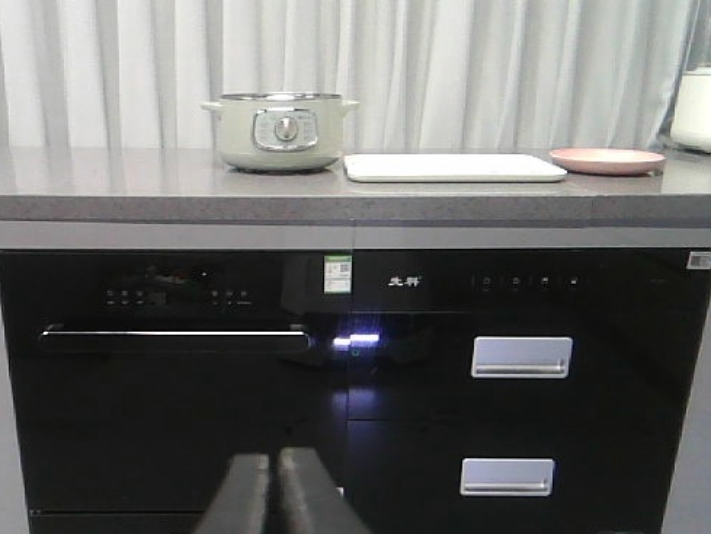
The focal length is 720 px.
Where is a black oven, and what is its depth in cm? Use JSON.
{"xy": [486, 399], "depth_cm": 127.2}
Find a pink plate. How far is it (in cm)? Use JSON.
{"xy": [583, 163], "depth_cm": 130.4}
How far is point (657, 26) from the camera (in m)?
1.649
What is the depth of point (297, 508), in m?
0.096
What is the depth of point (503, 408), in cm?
127.7
